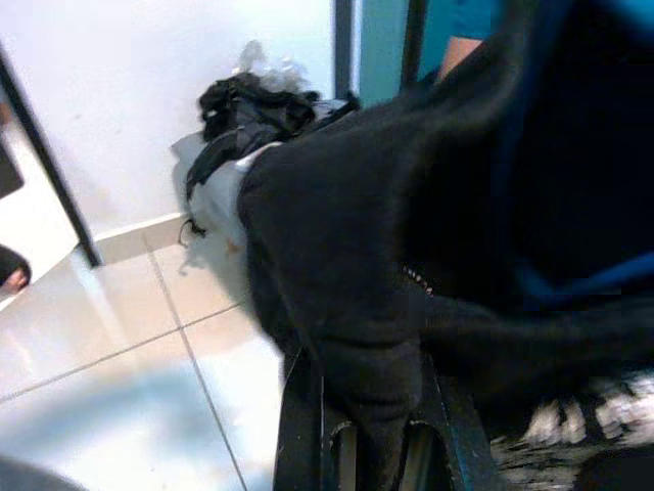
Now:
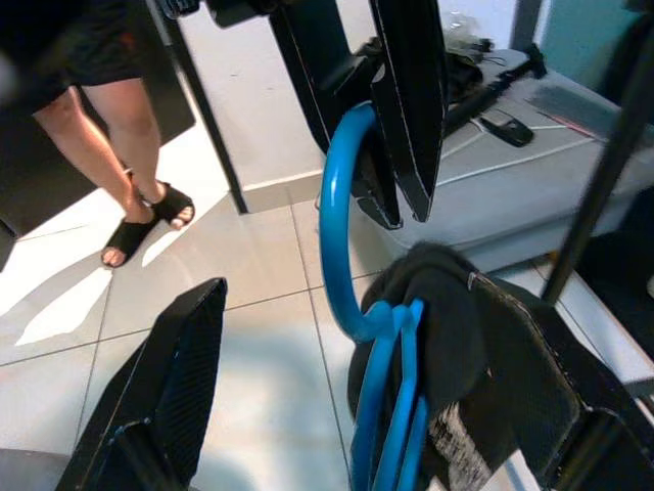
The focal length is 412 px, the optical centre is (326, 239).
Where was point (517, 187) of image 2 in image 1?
hidden
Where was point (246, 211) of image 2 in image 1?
[99, 263]
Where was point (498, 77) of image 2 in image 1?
[327, 114]
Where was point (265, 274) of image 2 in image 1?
[129, 318]
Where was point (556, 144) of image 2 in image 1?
hidden
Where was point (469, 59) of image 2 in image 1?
[303, 100]
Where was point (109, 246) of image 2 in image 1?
out of view
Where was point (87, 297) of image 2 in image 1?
out of view
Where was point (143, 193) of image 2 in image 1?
out of view
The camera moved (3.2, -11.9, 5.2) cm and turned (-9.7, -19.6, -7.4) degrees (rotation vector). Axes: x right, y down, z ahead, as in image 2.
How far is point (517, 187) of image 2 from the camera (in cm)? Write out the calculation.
In image 1: hidden, so can't triangulate
Depth ≈ 70.6 cm
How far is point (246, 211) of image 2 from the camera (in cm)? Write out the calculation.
In image 1: (99, 263)
Lens distortion: small
Without the rotation = (99, 263) rotated by (9.7, 19.6, 7.4) degrees = (261, 176)
Parallax in y = 176 - 211 = -35 px
Pixels from centre = 176 - 239 = -63 px
Depth = (focal length × move down - pixels from centre × move ahead) / parallax = (412 × (-11.9) - (-63) × 5.2) / (-35) = (-4902.8 - (-327.6)) / (-35) = -4575.2 / (-35) = 130.7 cm
